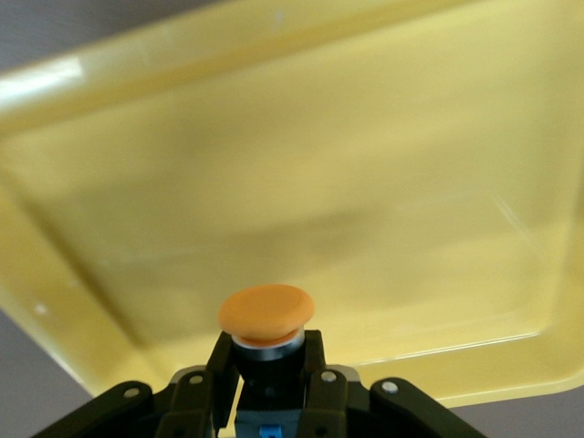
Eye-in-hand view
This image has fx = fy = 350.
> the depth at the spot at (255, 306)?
13.9 cm
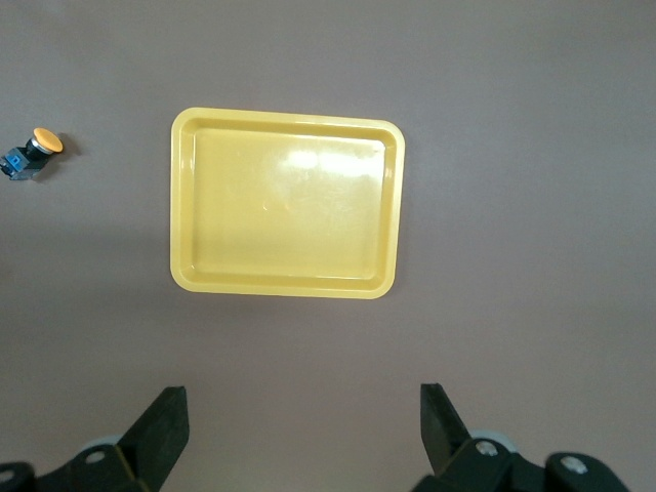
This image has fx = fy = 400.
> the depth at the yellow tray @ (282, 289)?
59.3 cm
